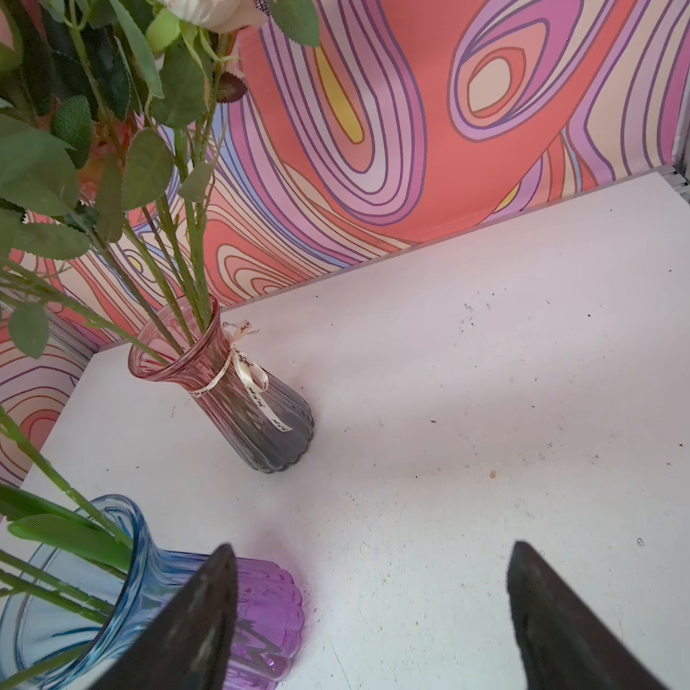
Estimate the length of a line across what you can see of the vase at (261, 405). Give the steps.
Real size ≈ 19.8 cm
Edge pixels: (173, 336), (309, 443)
Size in pixels = sqrt((309 - 173)^2 + (443 - 336)^2) = 173 px
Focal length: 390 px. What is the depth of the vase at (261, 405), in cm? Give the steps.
Depth = focal length * real size / size in pixels = 390 * 19.8 / 173 = 44.6 cm
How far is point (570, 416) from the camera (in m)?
0.401
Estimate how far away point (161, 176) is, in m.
0.240
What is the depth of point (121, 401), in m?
0.718
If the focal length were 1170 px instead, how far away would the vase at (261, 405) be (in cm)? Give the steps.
Depth = focal length * real size / size in pixels = 1170 * 19.8 / 173 = 133.9 cm
